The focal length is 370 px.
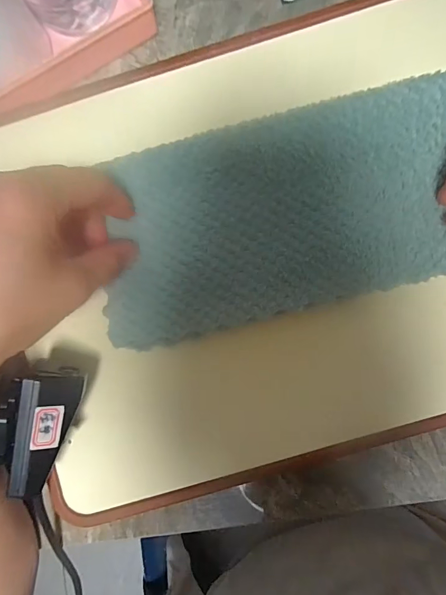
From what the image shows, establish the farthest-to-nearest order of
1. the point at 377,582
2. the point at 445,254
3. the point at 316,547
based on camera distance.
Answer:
1. the point at 316,547
2. the point at 377,582
3. the point at 445,254

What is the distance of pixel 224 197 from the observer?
231 millimetres

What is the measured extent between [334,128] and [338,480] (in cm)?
21.8

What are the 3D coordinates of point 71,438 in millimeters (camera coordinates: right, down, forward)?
(-95, 89, 233)

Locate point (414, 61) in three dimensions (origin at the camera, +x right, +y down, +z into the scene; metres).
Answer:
(0.121, -0.148, 0.244)

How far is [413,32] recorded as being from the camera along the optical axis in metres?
0.24

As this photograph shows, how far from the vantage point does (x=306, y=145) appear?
227 millimetres

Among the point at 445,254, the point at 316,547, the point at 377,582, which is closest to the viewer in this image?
the point at 445,254

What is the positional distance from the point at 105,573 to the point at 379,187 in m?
1.19

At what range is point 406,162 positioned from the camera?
0.22 metres

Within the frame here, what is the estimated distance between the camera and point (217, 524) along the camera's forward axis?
23.7cm

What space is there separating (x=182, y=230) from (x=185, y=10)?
16.1 centimetres

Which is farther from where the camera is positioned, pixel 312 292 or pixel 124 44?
pixel 124 44

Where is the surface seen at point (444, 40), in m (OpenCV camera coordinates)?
(0.138, -0.159, 0.241)

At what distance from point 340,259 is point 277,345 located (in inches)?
2.45

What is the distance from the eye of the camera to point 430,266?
0.21 meters

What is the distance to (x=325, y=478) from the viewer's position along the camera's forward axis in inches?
9.16

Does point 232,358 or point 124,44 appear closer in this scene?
point 232,358

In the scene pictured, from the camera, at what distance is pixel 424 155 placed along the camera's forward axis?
0.22m

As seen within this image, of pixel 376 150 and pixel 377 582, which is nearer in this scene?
pixel 376 150

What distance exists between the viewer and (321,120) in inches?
8.99

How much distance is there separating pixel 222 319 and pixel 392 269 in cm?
10.3

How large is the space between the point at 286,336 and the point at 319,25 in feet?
0.63
